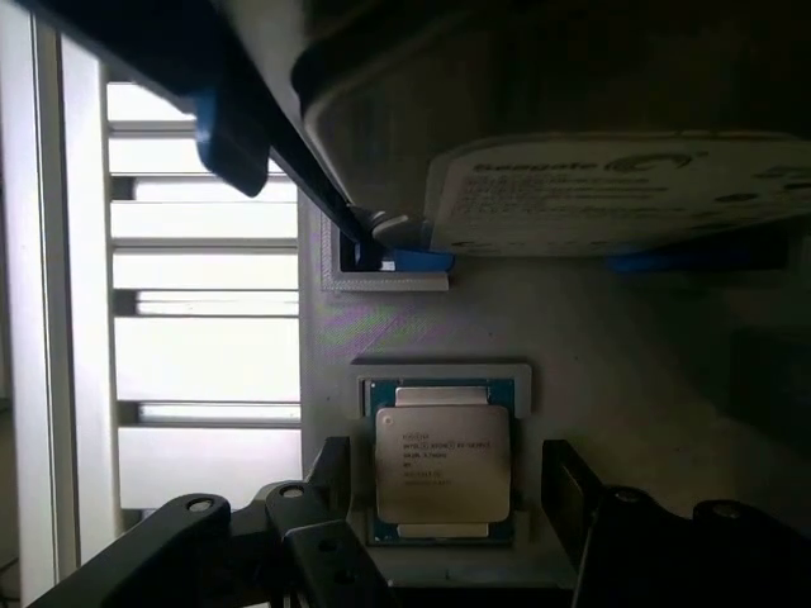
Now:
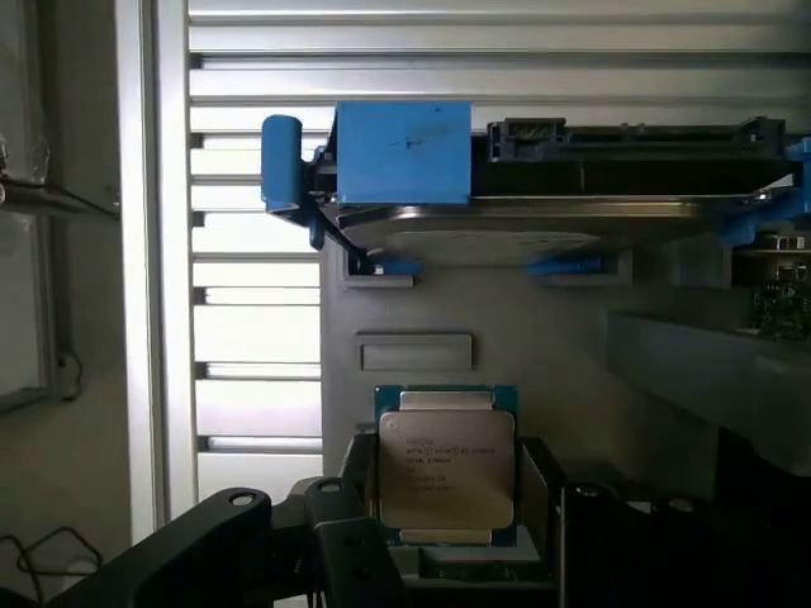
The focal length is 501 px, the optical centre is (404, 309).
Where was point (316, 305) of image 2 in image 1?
[293, 317]
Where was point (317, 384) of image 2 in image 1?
[294, 430]
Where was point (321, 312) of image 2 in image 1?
[300, 326]
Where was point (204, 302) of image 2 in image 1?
[133, 312]
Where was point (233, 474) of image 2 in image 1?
hidden
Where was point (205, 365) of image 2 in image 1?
[135, 407]
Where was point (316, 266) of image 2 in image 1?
[293, 259]
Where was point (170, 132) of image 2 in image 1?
[76, 58]
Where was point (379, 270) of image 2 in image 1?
[389, 264]
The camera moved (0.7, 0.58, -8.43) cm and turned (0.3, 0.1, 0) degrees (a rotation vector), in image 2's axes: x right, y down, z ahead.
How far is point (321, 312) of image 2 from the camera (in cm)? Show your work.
Same point in image 1: (300, 326)
Lens distortion: small
Without the rotation = (300, 326) rotated by (-0.3, -0.1, 0) degrees = (299, 329)
Parallax in x = 299 - 321 = -22 px
Pixels from centre = 299 - 404 = -105 px
Depth = (focal length * move right - pixels from centre * move ahead) / parallax = (501 * 0.7 - (-105) * (-8.43)) / (-22) = (350.7 - 885.15) / (-22) = -534.45 / (-22) = 24.3 cm
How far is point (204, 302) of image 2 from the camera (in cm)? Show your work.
Same point in image 1: (133, 312)
Lens distortion: small
Without the rotation = (133, 312) rotated by (-0.3, -0.1, 0) degrees = (132, 315)
Parallax in x = 132 - 204 = -72 px
Pixels from centre = 132 - 404 = -272 px
Depth = (focal length * move right - pixels from centre * move ahead) / parallax = (501 * 0.7 - (-272) * (-8.43)) / (-72) = (350.7 - 2292.96) / (-72) = -1942.26 / (-72) = 27.0 cm
